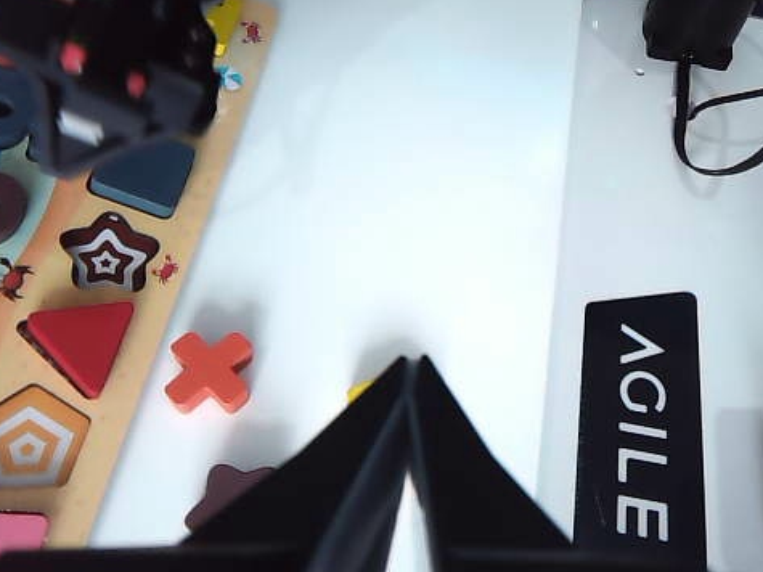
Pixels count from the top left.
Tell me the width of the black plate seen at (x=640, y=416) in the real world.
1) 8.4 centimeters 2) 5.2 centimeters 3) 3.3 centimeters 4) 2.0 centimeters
1
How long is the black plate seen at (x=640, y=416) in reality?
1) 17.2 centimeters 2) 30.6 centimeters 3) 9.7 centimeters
1
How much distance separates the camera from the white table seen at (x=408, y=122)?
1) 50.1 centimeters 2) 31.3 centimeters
1
